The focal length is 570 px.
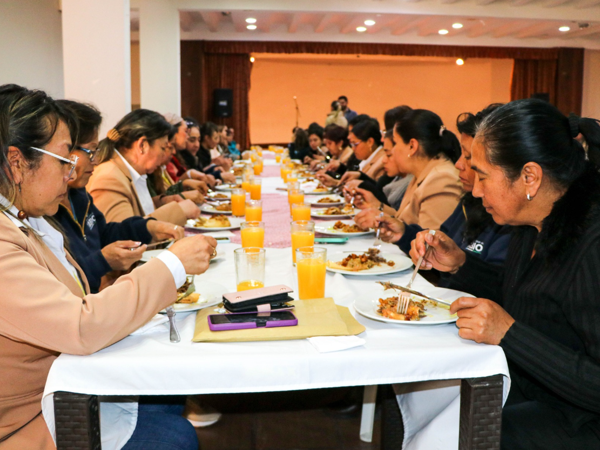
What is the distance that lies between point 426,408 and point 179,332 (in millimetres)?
731

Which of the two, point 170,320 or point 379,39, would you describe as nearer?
point 170,320

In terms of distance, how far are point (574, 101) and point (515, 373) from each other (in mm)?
14638

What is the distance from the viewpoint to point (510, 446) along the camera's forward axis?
1.30 meters

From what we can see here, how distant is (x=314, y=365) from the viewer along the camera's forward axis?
43.3 inches

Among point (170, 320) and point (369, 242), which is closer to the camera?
point (170, 320)

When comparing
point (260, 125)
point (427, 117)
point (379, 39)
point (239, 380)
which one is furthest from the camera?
point (260, 125)

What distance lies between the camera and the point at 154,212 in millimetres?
2697

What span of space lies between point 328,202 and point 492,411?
245 cm

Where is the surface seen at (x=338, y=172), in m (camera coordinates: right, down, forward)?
(0.37, -0.50, 5.44)

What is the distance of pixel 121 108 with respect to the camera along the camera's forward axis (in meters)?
3.79

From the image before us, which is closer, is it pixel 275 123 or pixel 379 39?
pixel 379 39

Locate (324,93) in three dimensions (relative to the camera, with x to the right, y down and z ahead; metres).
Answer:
(0.69, -3.65, 15.88)

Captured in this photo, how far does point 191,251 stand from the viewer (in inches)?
50.4

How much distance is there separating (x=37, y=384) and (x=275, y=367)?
1.68 ft

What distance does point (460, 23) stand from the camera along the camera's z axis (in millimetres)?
10927

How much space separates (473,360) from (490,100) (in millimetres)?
16468

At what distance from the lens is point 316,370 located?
3.62 ft

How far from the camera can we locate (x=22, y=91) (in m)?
1.28

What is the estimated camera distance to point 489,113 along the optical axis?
1.60 m

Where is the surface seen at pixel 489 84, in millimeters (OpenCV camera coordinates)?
(5399, -3999, 16283)

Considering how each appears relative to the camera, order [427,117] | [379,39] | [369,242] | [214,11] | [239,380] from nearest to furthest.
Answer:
[239,380], [369,242], [427,117], [214,11], [379,39]

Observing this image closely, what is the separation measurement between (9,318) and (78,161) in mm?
1076
